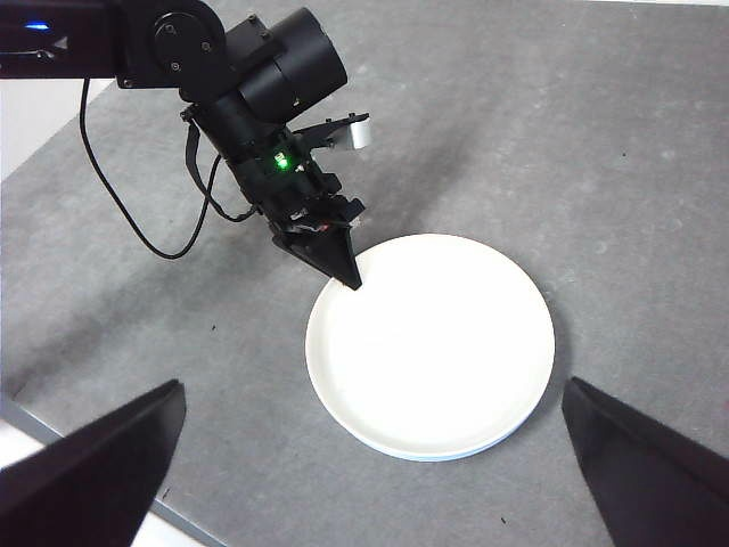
- distance from camera to the blue plate located at <457, 452>: 384 mm
- distance from camera to pixel <162, 225>: 622 mm
- distance from camera to the white plate located at <433, 342>: 456 mm
- distance from camera to pixel <702, 179>: 496 mm
